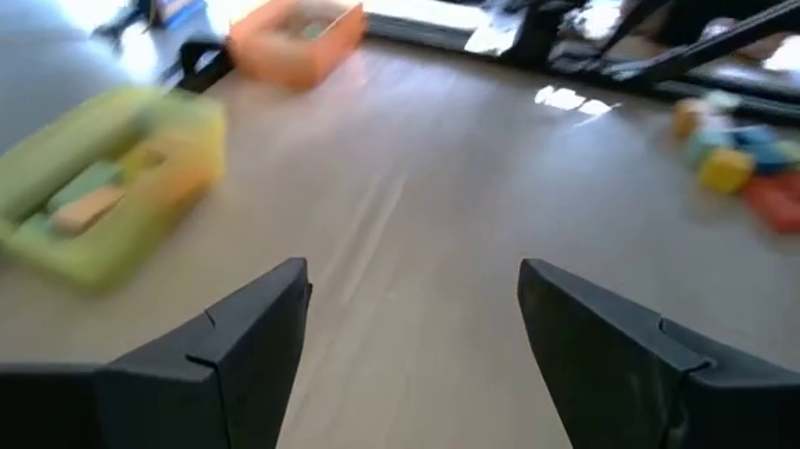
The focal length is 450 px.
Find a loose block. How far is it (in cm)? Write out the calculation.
Position in the image: (738, 166)
Edge pixels: (714, 190), (734, 150)
Apparent size = sqrt((734 - 714)**2 + (190 - 150)**2) = 45 px
Actual size ~ 4.4 cm
Depth = focal length * actual size / apparent size = 450 * 4.4 / 45 = 44.0 cm
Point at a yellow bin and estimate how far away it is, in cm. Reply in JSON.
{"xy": [97, 201], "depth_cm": 38.0}
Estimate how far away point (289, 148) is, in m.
0.478
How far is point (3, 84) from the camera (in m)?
2.115
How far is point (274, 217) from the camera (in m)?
0.406
